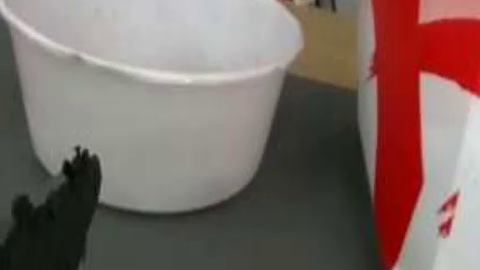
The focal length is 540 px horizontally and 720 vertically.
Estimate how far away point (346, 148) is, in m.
0.533
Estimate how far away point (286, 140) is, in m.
0.522
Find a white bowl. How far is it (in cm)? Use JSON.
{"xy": [148, 75], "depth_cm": 33.1}
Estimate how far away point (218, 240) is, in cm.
39.2
